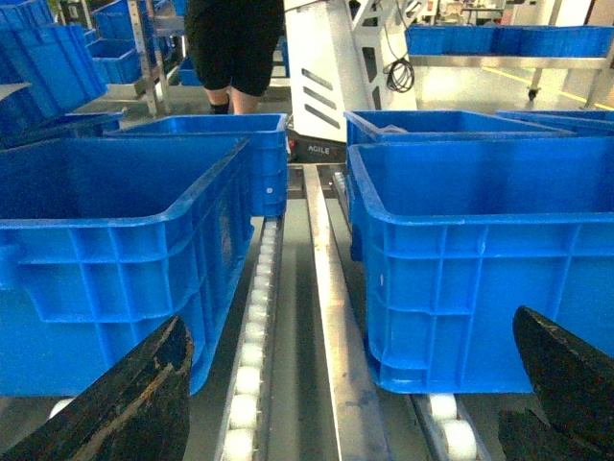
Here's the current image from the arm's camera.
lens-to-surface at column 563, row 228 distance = 26.9 cm.
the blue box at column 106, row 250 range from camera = 27.0 cm.
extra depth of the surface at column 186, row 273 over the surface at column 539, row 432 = 23.2 cm.
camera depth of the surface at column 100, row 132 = 87.7 cm.
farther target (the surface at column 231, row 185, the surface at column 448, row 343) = The surface at column 231, row 185.
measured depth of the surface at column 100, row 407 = 6.8 cm.
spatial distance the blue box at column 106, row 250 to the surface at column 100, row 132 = 74.3 cm.
